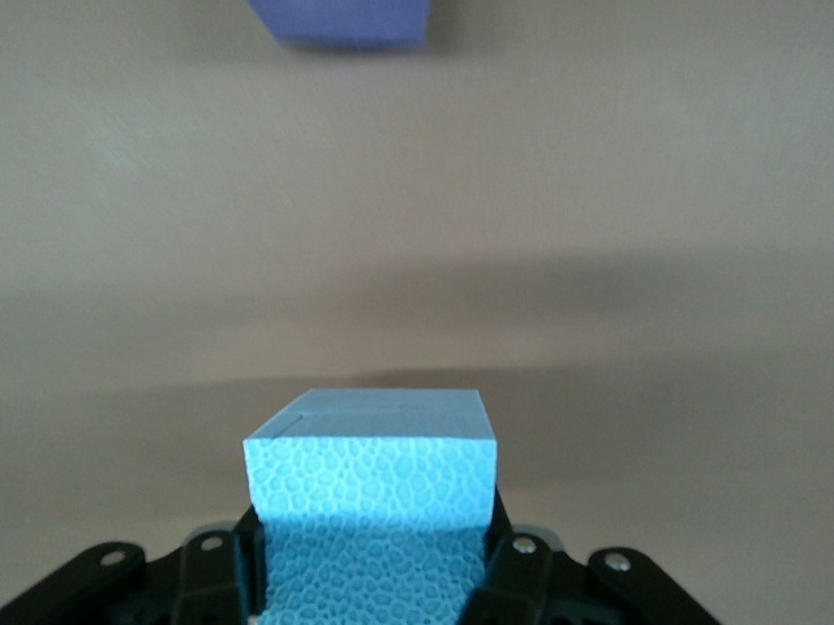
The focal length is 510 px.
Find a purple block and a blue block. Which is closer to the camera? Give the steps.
Purple block: pixel (345, 21), depth ≈ 17.2 cm
Blue block: pixel (372, 475), depth ≈ 12.5 cm
Compare the depths: 12.5 < 17.2
Answer: blue block
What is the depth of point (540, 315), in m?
0.23
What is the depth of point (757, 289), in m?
0.23
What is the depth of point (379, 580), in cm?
12.6
